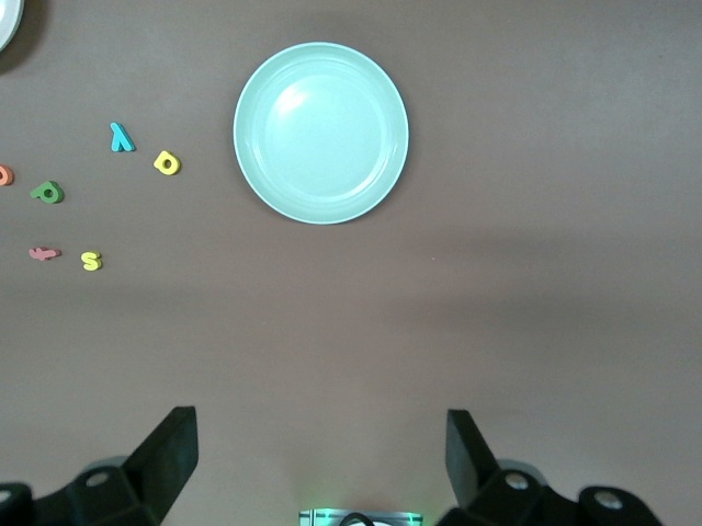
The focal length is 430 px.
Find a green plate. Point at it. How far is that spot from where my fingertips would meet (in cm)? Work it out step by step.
Where the fingertips would meet: pixel (325, 419), depth: about 16.4 cm
Green plate: pixel (320, 133), depth: about 49.9 cm
Ahead = object depth - fingertip depth = 49.9 - 16.4 = 33.5 cm
Right of the fingertips: about -2.8 cm
Down from the fingertips: about -21.5 cm
Distance = sqrt(ahead^2 + right^2 + down^2) = sqrt(33.5^2 + (-2.8)^2 + (-21.5)^2) = 39.9 cm
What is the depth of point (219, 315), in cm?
57.5
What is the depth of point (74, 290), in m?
0.56
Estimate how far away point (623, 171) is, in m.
0.52
